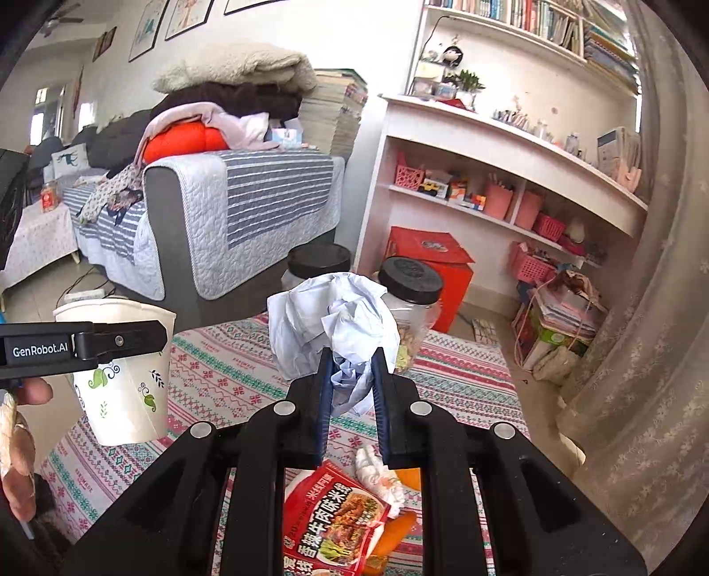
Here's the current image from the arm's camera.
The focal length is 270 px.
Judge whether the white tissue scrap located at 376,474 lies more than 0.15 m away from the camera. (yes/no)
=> Yes.
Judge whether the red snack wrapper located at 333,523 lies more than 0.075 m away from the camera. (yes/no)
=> Yes.
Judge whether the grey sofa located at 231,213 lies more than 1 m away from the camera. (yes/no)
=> No.
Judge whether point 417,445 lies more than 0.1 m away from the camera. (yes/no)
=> No.
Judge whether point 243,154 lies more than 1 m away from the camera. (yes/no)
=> No.
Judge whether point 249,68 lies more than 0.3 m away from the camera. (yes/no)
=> Yes.
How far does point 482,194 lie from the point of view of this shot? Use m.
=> 0.937 m.
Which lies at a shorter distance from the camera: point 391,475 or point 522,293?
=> Point 391,475.
